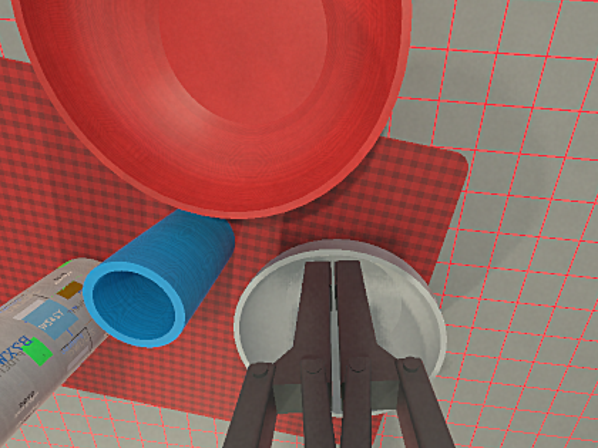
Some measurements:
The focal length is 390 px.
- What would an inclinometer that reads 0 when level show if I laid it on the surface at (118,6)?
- Around 38 degrees.
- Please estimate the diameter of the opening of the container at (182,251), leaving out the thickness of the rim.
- Around 0.039 meters.
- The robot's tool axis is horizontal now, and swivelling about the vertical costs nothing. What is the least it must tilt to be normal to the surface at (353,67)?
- Around 52 degrees.
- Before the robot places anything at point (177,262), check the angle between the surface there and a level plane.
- Around 89 degrees.
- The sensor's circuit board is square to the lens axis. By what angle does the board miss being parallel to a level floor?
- Around 26 degrees.
